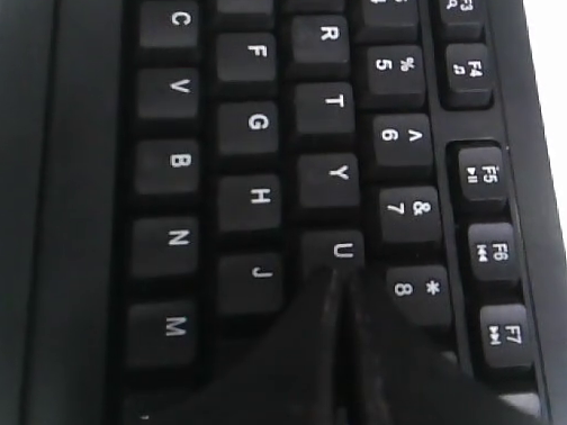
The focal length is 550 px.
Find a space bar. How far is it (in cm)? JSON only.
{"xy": [69, 341], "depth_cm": 12.0}
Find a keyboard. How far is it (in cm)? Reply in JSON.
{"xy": [223, 114], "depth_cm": 13.5}
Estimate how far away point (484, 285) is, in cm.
12.9
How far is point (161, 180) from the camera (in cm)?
13.0
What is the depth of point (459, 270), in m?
0.132
